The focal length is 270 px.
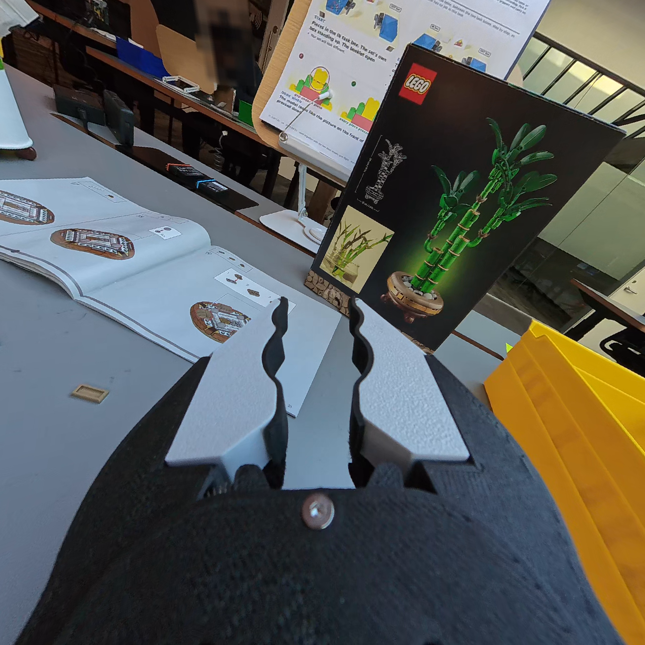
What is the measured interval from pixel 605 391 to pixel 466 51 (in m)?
0.470

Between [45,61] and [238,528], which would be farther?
[45,61]

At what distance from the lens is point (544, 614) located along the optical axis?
39mm

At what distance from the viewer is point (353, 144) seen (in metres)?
0.396

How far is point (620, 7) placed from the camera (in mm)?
2479

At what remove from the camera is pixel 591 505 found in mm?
186

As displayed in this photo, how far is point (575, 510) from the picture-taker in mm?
194

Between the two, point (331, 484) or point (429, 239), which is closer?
point (331, 484)

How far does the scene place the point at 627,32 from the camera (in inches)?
99.73

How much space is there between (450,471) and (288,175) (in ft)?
15.898

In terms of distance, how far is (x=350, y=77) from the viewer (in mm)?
383

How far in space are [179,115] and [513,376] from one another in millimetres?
2224

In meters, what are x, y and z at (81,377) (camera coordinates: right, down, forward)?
(-0.152, 0.035, 0.171)

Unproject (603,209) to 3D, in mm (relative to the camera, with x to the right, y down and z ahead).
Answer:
(3358, -1356, 3237)

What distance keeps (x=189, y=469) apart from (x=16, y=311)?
8.77 inches

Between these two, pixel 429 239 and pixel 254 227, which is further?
pixel 254 227

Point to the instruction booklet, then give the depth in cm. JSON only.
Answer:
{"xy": [146, 279], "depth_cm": 25.9}

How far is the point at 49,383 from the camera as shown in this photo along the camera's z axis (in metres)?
0.161
